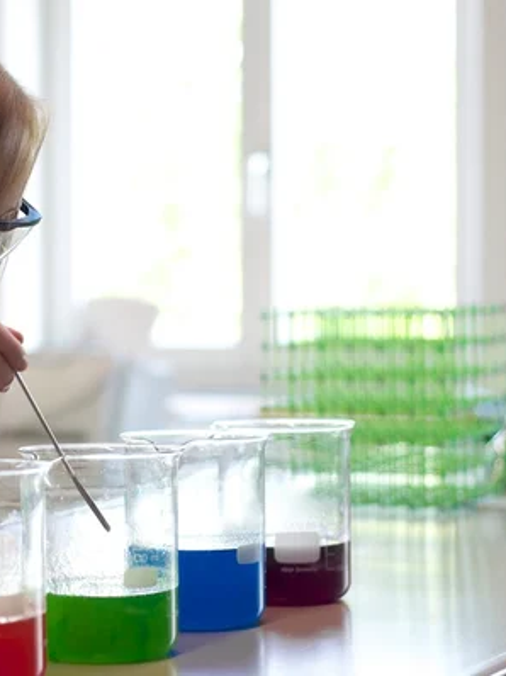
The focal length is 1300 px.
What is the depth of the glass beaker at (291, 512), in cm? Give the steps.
Edges: (286, 417), (286, 606)
True size ~ 16.1 cm
Size in the image = 606 - 417 = 189 px
Distance from the camera = focal length * true size / size in the image = 1300 * 16.1 / 189 = 110.7 cm
